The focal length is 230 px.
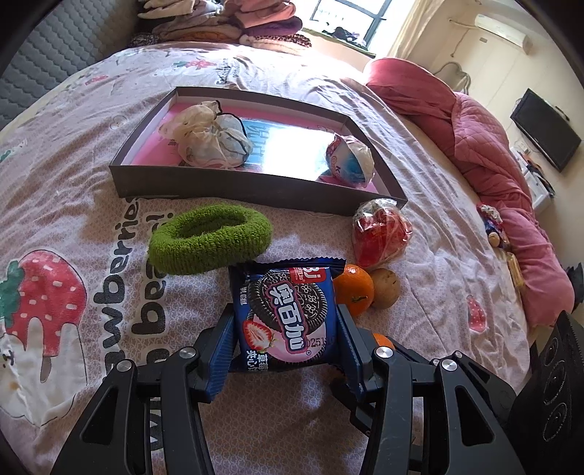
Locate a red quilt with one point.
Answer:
(485, 146)

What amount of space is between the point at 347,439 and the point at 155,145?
1.055 feet

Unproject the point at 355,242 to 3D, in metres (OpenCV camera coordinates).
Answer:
(0.056, -0.007, 0.183)

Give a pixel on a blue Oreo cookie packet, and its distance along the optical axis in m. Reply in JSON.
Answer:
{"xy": [288, 314], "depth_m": 0.106}

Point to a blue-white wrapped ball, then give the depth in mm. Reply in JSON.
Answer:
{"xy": [349, 159], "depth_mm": 214}

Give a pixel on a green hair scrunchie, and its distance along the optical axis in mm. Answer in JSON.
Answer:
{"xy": [210, 243], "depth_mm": 103}

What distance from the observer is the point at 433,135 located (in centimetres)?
62.1

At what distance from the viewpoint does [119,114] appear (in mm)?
203

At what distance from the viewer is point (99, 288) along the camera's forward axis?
0.109 meters

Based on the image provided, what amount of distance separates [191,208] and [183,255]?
0.087m

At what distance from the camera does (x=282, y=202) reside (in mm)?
200

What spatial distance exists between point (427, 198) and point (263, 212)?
0.266 metres

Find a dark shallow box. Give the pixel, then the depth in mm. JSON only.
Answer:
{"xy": [252, 186], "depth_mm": 181}

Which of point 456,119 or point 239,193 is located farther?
point 456,119

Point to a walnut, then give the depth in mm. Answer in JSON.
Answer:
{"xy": [385, 288], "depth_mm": 158}

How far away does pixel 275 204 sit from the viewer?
0.201 m

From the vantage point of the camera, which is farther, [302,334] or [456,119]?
[456,119]

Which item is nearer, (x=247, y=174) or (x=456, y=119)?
(x=247, y=174)

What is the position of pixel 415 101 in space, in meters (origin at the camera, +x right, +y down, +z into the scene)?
(0.472, -0.554, 0.605)

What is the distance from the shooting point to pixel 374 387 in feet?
0.209

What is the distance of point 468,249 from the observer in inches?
11.34

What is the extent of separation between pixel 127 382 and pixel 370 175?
256 mm

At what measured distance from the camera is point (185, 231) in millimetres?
133
